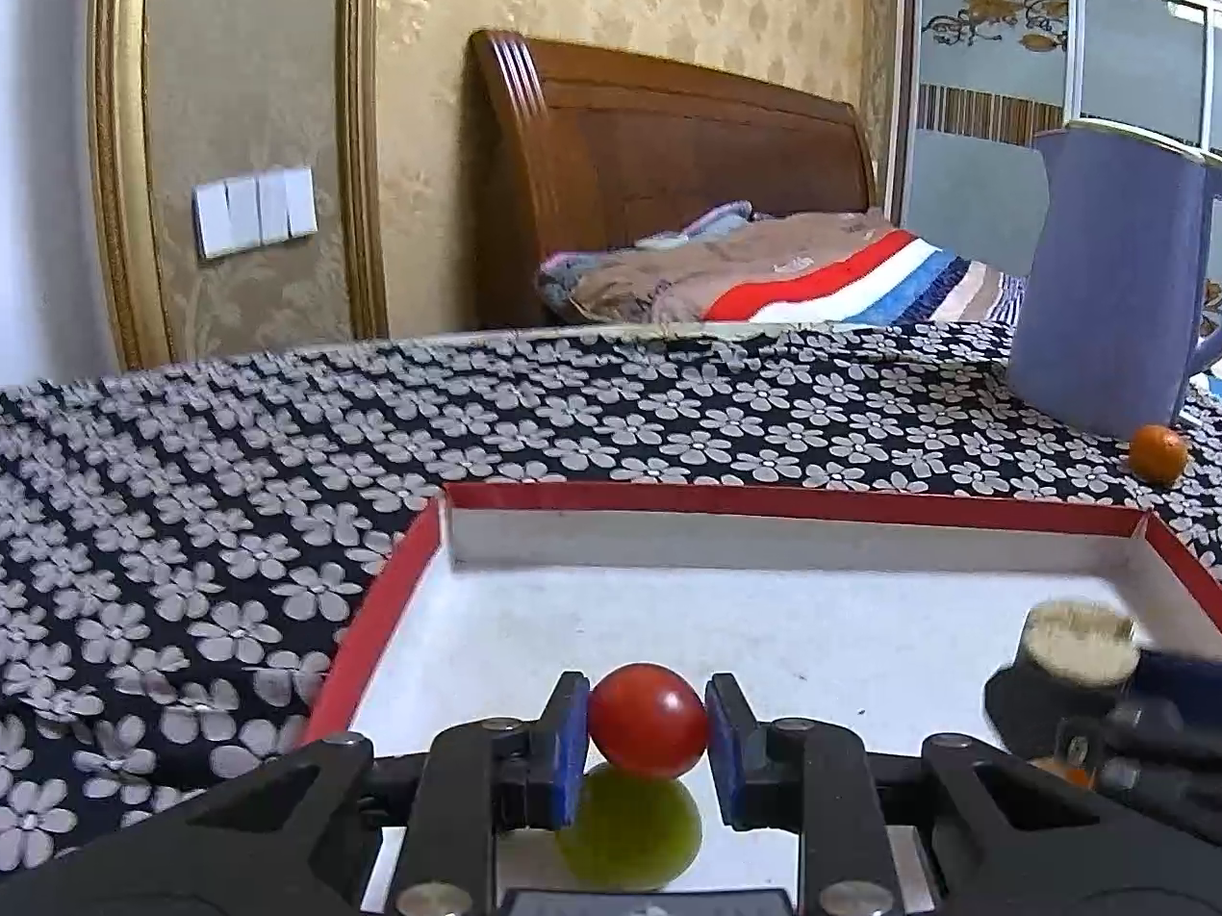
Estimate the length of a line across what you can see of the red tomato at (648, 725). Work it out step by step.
Real size ≈ 2.2 cm
Endpoints: (648, 664), (648, 777)
Size in pixels = 777 - 664 = 113 px
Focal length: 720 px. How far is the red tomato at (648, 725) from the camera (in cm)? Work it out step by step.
Distance from the camera = focal length × real size / size in pixels = 720 × 2.2 / 113 = 14.0 cm
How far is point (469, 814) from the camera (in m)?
0.076
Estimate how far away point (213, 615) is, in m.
0.249
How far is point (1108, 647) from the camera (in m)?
0.152
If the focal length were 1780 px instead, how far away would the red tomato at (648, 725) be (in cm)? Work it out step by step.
Distance from the camera = focal length × real size / size in pixels = 1780 × 2.2 / 113 = 34.7 cm
